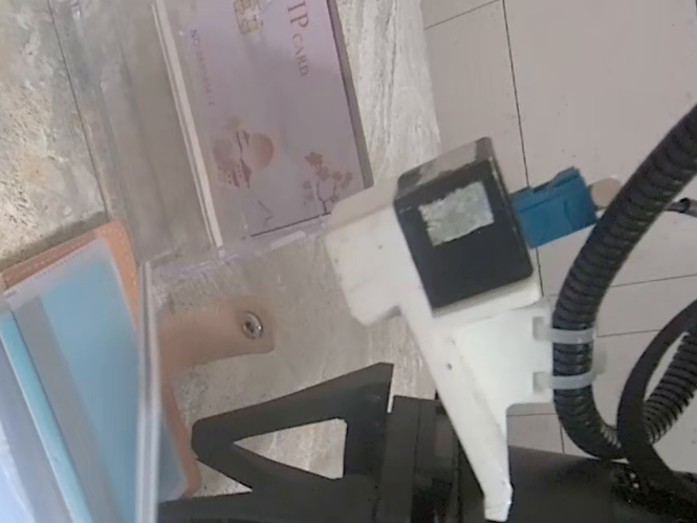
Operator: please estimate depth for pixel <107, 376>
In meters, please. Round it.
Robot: Looks like 0.23 m.
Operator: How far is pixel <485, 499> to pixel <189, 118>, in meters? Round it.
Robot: Around 0.16 m.
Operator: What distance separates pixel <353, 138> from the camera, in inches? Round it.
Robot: Roughly 11 in.
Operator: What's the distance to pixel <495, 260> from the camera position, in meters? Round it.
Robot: Estimated at 0.19 m.
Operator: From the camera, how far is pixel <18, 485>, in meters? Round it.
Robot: It's roughly 0.19 m from the lens.
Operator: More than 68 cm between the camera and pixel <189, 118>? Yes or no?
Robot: No.
